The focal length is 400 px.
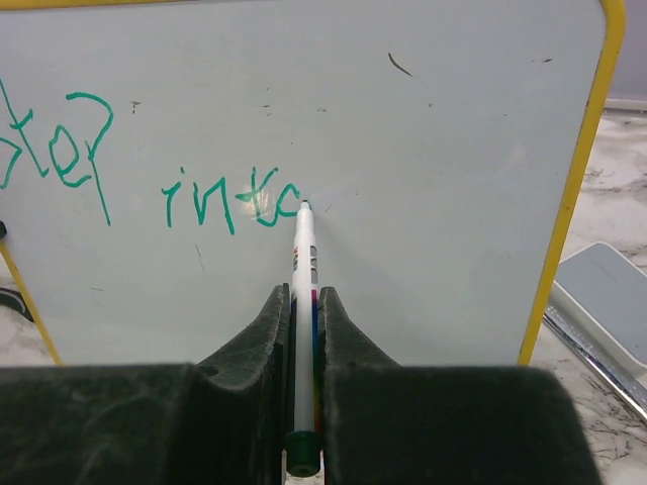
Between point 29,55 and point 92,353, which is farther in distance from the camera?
point 92,353

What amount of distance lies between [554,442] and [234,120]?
18.3cm

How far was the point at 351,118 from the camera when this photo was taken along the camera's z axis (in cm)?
17.3

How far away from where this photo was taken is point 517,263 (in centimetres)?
18.7

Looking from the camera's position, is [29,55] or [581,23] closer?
[581,23]

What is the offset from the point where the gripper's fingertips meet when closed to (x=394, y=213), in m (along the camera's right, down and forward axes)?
(0.038, -0.035, 0.040)

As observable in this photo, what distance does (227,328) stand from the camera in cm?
26.0

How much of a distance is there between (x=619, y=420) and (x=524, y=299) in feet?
0.59

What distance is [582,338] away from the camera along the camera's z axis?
32.1 cm

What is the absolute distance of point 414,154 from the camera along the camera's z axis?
0.17 metres

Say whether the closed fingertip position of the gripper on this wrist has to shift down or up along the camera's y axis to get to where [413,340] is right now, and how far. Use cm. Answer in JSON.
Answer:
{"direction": "down", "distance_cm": 3.4}

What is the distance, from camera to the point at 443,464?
0.098ft

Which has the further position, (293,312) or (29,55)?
(29,55)

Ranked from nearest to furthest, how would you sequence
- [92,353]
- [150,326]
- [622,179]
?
[150,326] → [92,353] → [622,179]

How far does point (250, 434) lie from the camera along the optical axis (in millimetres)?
59

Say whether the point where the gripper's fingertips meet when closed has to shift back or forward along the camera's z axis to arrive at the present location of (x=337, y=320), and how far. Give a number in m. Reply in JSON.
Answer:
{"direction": "back", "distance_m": 0.038}

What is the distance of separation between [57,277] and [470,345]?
27.8 cm

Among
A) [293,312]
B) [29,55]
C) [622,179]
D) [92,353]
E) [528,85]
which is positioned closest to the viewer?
[293,312]

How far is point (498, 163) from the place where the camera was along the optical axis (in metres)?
0.17

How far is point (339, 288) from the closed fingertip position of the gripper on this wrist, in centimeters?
7.2

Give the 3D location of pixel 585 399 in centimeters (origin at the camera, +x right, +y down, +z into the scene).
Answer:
(19.8, 11.8, 29.9)

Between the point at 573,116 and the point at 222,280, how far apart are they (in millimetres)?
194

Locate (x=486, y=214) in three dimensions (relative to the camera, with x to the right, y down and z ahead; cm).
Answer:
(7.2, -1.4, 17.9)

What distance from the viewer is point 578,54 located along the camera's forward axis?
0.14 metres

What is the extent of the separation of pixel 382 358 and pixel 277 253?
0.458 feet

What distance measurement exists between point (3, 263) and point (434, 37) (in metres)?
0.53

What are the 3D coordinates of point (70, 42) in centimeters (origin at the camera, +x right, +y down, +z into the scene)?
(-12.3, -9.7, 18.8)
